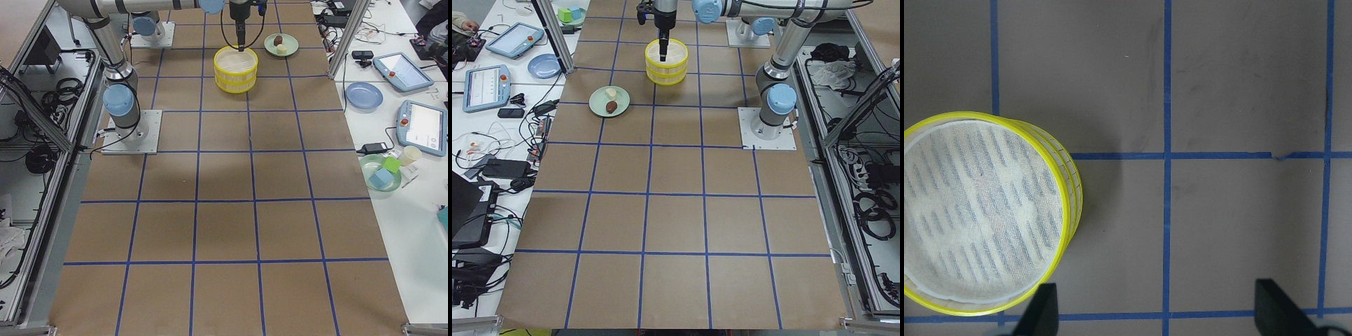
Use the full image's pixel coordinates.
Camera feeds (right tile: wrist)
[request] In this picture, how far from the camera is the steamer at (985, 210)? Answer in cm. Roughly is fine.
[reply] Roughly 38 cm from the viewpoint.
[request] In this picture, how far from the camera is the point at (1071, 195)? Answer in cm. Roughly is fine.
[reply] Roughly 37 cm from the viewpoint.
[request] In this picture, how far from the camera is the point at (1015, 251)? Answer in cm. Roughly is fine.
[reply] Roughly 38 cm from the viewpoint.
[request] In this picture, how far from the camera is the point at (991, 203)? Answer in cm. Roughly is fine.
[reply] Roughly 38 cm from the viewpoint.
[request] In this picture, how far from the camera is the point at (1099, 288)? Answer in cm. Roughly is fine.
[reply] Roughly 48 cm from the viewpoint.
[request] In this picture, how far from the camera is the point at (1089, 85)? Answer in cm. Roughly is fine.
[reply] Roughly 46 cm from the viewpoint.
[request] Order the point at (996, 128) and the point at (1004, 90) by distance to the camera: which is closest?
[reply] Going with the point at (996, 128).
